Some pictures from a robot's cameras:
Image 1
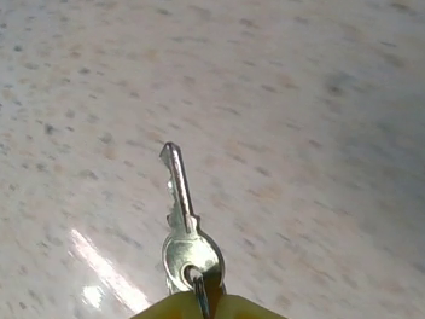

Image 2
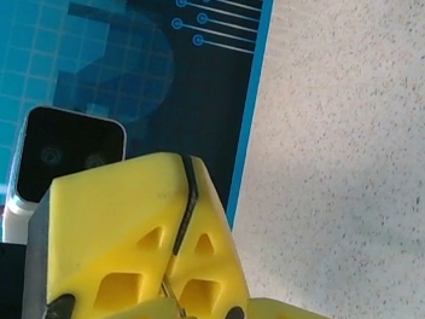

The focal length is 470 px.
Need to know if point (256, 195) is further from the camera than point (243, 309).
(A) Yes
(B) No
(A) Yes
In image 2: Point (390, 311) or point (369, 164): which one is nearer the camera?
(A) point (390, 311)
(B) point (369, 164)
(A) point (390, 311)
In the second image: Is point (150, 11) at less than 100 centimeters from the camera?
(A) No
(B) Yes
(B) Yes
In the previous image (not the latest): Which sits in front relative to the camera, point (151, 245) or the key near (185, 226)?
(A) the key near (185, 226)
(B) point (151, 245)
(A) the key near (185, 226)
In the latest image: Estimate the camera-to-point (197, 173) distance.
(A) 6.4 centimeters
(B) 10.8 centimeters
(B) 10.8 centimeters
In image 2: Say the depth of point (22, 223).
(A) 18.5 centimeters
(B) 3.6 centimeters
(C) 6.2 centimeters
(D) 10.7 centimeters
(A) 18.5 centimeters
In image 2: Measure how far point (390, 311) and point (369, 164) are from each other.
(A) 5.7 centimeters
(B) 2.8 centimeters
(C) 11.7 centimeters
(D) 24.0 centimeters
(C) 11.7 centimeters
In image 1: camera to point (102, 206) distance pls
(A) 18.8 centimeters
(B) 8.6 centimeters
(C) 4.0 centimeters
(A) 18.8 centimeters
